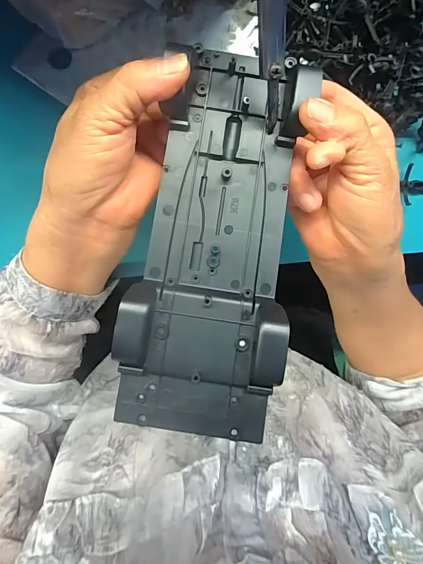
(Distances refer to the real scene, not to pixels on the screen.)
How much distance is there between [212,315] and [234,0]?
25.7 cm

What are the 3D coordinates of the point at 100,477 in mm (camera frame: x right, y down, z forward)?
(-70, 117, 264)

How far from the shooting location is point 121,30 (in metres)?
0.25

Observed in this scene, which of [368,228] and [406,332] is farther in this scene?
[406,332]

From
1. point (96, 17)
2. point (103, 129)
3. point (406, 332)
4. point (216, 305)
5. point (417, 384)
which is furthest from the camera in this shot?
point (417, 384)

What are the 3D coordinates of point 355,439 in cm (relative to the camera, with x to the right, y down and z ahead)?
(10.2, 10.3, 27.9)

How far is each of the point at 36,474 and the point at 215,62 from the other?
0.924ft

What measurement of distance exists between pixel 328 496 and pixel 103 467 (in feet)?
0.47

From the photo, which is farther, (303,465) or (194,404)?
(303,465)

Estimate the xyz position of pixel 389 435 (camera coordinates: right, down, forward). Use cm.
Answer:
(12.6, 10.0, 27.8)

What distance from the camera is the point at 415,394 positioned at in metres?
0.31

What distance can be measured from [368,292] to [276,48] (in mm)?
165

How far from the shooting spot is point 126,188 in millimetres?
195

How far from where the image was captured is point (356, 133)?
158mm

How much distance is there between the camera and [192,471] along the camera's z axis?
0.25 metres

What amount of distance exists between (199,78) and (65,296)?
0.521 ft

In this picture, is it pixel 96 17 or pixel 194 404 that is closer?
pixel 194 404

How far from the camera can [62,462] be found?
0.27m

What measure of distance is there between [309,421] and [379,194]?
0.599 ft

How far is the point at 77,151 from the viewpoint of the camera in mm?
165

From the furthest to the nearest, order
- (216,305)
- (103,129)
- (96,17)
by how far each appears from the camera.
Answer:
(96,17) → (216,305) → (103,129)

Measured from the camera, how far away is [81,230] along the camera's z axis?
200 mm

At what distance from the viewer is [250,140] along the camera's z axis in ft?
0.59
